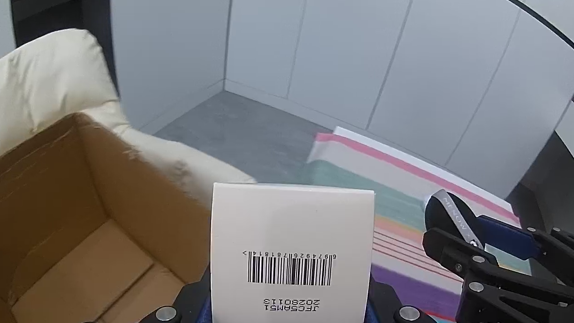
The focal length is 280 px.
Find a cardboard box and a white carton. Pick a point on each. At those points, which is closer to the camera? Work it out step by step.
Cardboard box: at (68, 231), depth: about 35.0 cm
White carton: at (290, 250), depth: about 8.5 cm
Compare the depths: 8.5 < 35.0
Closer: white carton
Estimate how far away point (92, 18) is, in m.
0.648
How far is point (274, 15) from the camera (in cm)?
122.3
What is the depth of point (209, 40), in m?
1.298
